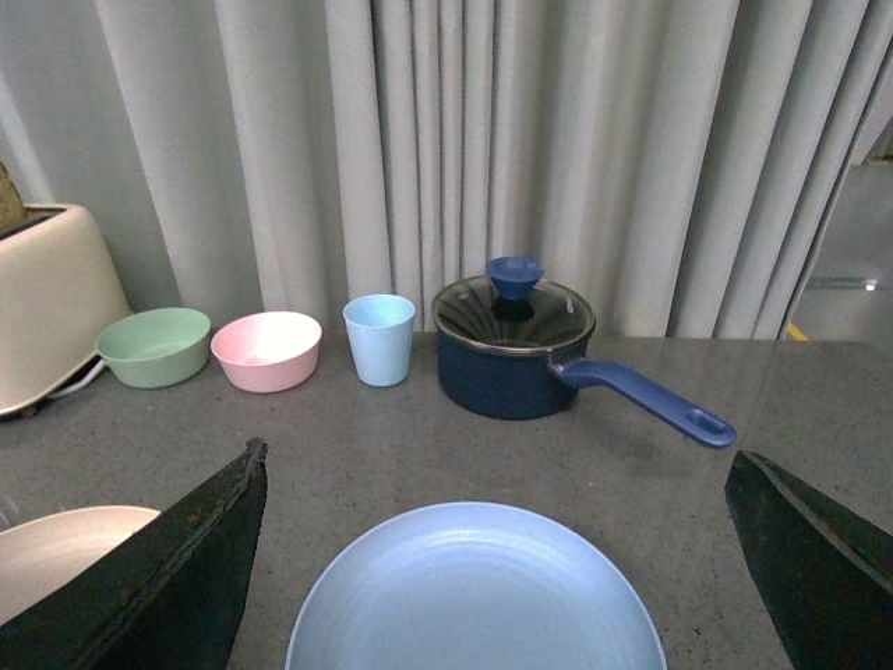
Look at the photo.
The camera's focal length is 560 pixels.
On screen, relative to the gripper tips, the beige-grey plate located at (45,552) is lower.
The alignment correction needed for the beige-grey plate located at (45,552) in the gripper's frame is 11.5 in left and 9.9 in down.
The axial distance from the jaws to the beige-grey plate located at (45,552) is 7.2 in.
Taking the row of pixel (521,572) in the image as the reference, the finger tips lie above it.
